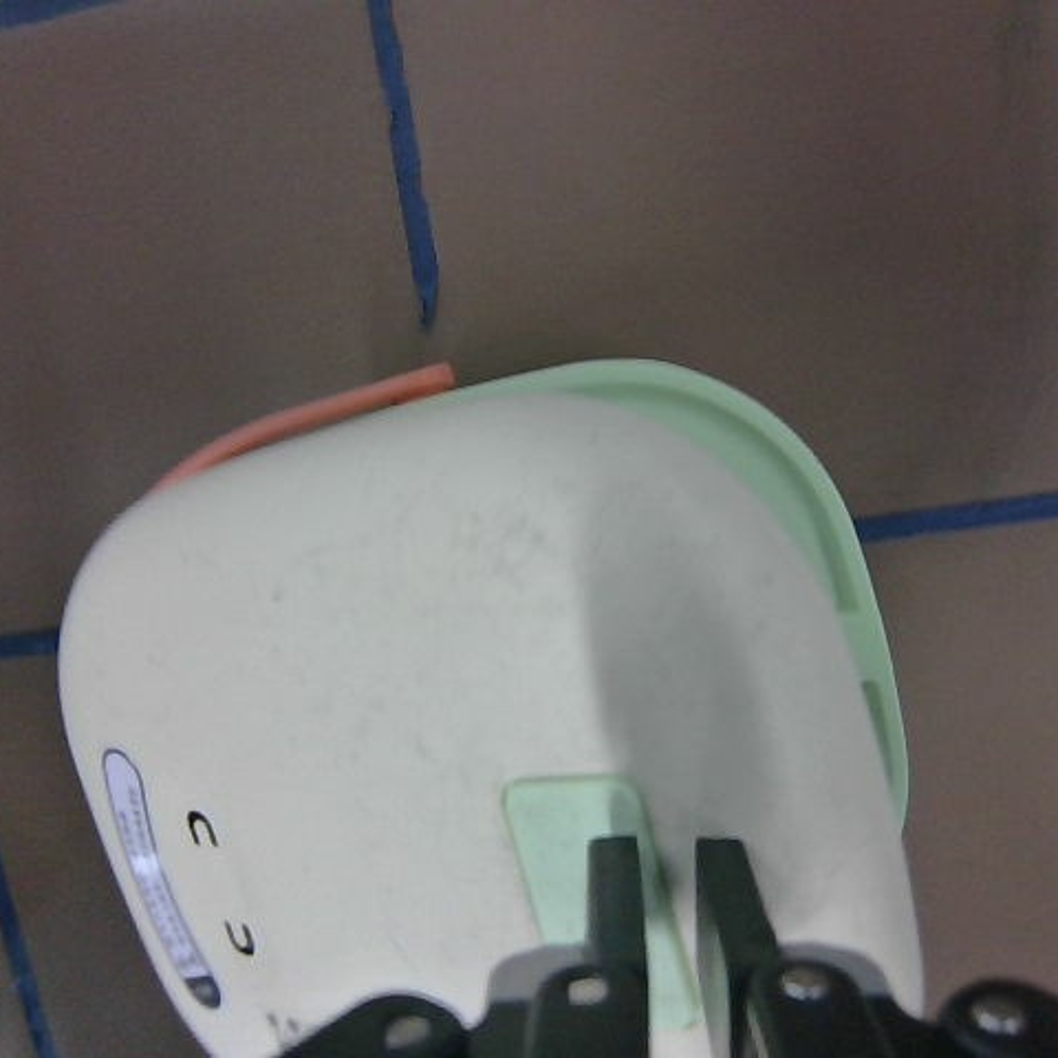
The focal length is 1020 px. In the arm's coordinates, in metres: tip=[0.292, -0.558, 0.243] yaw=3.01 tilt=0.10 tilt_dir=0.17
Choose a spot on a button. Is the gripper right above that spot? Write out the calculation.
Button: pixel (560, 838)
Spot straight below the gripper: (669, 854)
Gap right in the picture ≈ -0.020 m
Gap up in the picture ≈ -0.002 m
Picture right, in the arm's axes = (cos(yaw), sin(yaw)) = (cos(3.01), sin(3.01)) = (-0.991, 0.131)
Picture up, in the arm's axes = (-sin(yaw), cos(yaw)) = (-0.131, -0.991)
Move = gap right · picture right + gap up · picture up = -0.020 · (-0.991, 0.131) + (-0.002) · (-0.131, -0.991) = (0.020, -0.001) m
Target = tip + move = (0.292, -0.558) + (0.020, -0.001) = (0.312, -0.559) m
Length of the move = √(0.020² + (-0.001)²) = 0.02002 m
Lined up (within 0.02 m)? 0.02002 ≥ 0.02, so no
